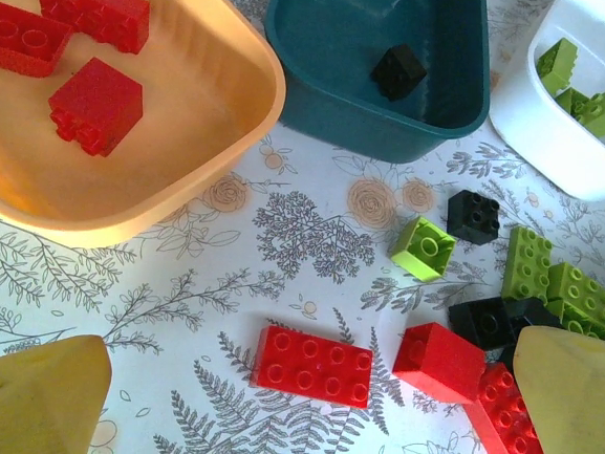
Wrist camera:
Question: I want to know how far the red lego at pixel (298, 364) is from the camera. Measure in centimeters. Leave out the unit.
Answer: 21.9

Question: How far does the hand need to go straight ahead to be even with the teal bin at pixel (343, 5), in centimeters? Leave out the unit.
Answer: 34.2

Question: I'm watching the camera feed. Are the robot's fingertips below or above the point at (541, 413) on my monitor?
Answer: above

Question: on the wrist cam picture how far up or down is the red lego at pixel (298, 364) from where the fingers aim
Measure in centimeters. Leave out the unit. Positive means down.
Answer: +10.1

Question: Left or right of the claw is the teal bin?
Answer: right

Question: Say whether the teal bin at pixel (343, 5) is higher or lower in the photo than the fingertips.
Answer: higher

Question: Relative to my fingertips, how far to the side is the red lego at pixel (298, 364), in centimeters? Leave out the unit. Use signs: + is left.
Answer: +0.5

